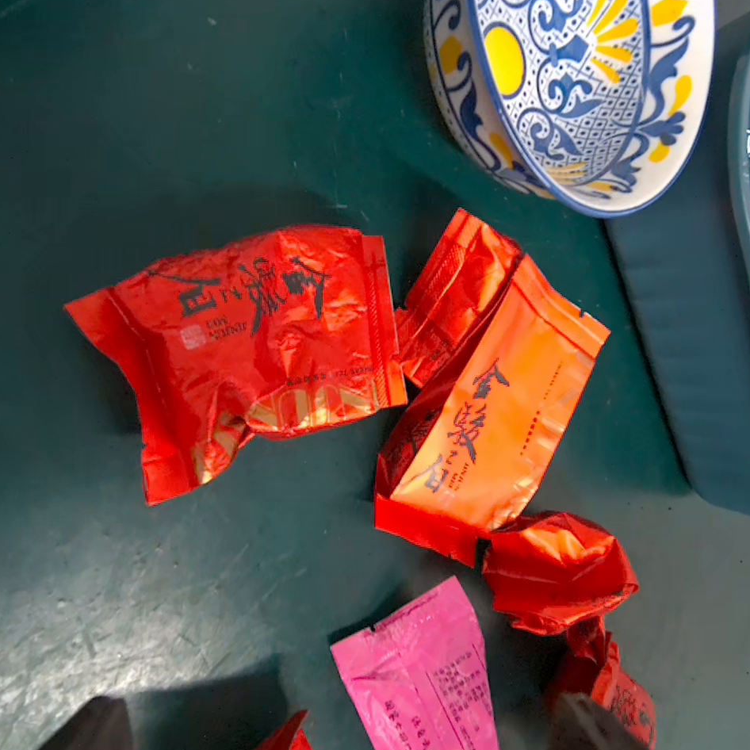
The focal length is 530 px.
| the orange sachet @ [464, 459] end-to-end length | 0.099 m. |
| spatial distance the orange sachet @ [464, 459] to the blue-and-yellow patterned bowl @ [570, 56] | 0.153 m. |
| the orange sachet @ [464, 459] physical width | 0.055 m. |
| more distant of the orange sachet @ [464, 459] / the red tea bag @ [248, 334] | The orange sachet. |
